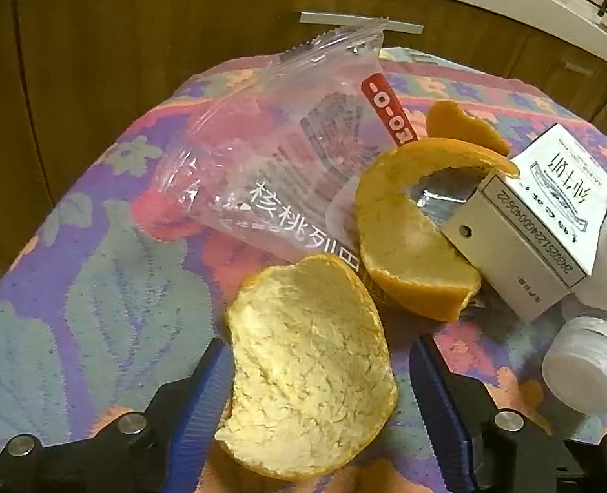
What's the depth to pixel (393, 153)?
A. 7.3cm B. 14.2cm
B.
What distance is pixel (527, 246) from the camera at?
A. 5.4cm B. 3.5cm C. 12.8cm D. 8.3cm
C.
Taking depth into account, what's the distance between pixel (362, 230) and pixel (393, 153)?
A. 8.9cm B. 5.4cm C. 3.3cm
C.
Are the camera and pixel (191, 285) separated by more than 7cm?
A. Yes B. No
A.
